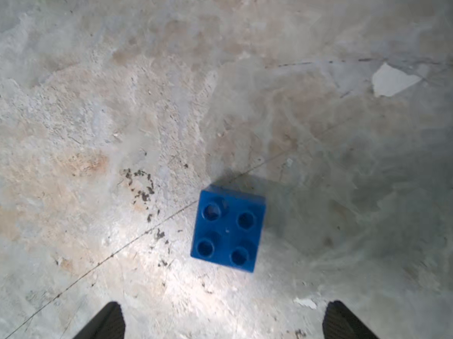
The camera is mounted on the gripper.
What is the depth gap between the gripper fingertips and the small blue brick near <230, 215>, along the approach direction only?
3.6 centimeters or so.
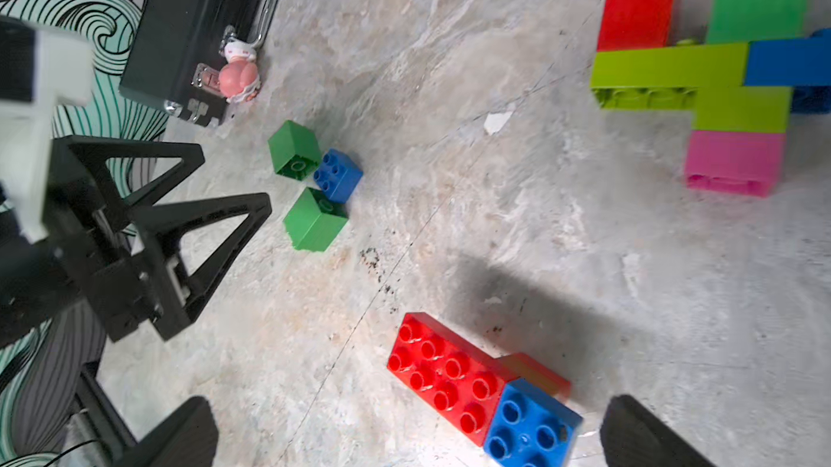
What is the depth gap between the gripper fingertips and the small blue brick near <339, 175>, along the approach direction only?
24.3 centimeters or so.
